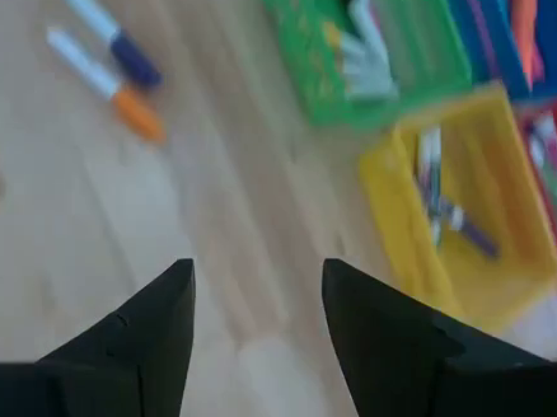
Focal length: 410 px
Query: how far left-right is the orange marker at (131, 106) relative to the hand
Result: 0.063 meters left or so.
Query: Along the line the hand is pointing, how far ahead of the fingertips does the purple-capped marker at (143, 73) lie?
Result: That'd be 0.166 meters.
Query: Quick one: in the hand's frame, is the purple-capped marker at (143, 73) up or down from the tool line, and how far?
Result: 0.041 meters up in the wrist view.
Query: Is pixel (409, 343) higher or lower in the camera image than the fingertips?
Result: Pixel (409, 343) is lower in the camera image.
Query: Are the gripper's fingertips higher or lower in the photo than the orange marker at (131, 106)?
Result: The gripper's fingertips are lower in the photo.
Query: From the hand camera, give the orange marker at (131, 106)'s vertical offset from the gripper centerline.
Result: 0.022 meters up relative to the gripper axis.
